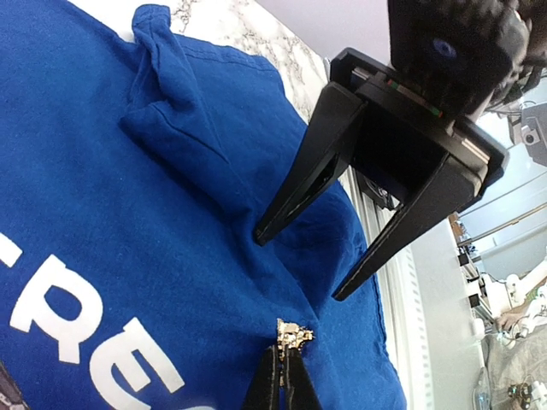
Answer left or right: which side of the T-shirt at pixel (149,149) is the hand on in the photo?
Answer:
right
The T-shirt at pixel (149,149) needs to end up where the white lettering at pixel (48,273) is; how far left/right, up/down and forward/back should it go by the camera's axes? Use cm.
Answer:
1.6cm to the left / 4.9cm down / 4.9cm back
